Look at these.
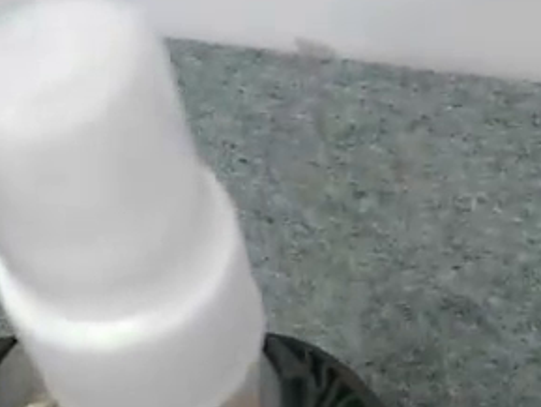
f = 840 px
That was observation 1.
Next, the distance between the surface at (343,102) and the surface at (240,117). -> Roughly 3.6 centimeters.
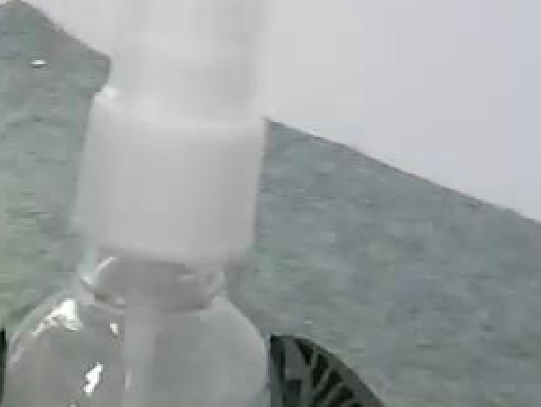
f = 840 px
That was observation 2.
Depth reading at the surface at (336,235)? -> Roughly 41.5 centimeters.
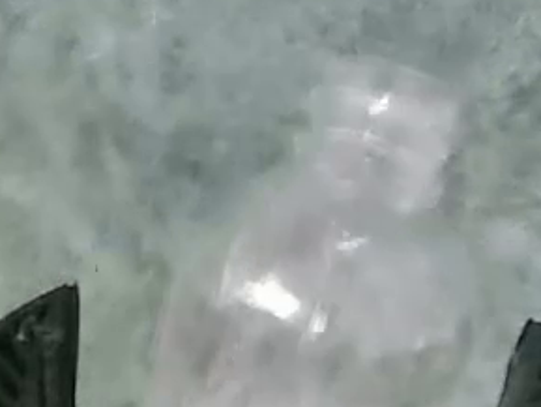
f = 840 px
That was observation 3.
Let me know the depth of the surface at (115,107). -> Roughly 13.2 centimeters.
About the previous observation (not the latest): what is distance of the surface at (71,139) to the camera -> Roughly 46.6 centimeters.
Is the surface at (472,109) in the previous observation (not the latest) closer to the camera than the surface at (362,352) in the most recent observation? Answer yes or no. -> No.
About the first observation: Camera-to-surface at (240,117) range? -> Roughly 29.8 centimeters.
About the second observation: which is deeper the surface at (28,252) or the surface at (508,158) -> The surface at (508,158).
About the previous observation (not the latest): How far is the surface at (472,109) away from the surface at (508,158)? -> Roughly 3.2 centimeters.
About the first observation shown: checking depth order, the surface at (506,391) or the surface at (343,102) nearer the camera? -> The surface at (506,391).
